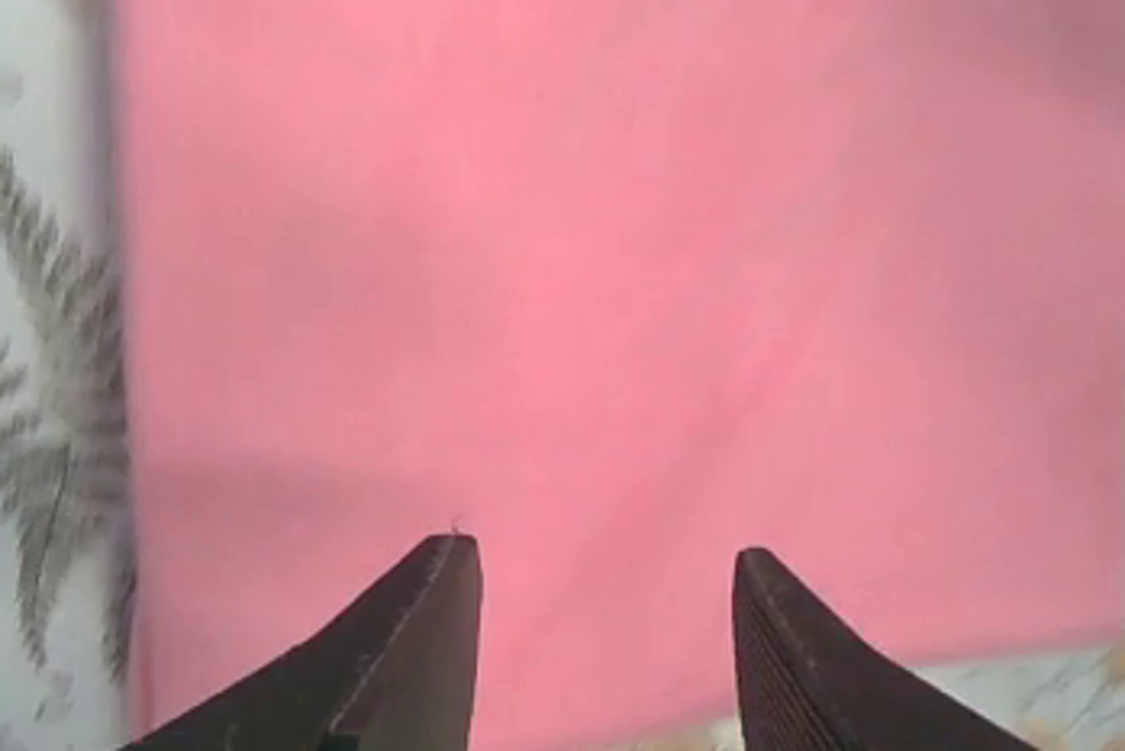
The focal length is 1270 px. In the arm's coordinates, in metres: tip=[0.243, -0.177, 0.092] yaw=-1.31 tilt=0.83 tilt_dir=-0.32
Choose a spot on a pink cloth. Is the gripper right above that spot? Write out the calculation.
Pink cloth: pixel (655, 37)
Going straight down, the gripper lands at: (384, 454)
Gap right in the picture: about 0.048 m
Gap up in the picture: about 0.067 m
Picture right, in the arm's axes = (cos(yaw), sin(yaw)) = (cos(-1.31), sin(-1.31)) = (0.258, -0.966)
Picture up, in the arm's axes = (-sin(yaw), cos(yaw)) = (0.966, 0.258)
Move = gap right * picture right + gap up * picture up = 0.048 * (0.258, -0.966) + 0.067 * (0.966, 0.258) = (0.077, -0.029) m
New position = tip + move = (0.243, -0.177) + (0.077, -0.029) = (0.320, -0.206) m
Distance to move = sqrt(0.077^2 + (-0.029)^2) = 0.082 m
Lined up (within 0.02 m)? 0.082 >= 0.02, so no
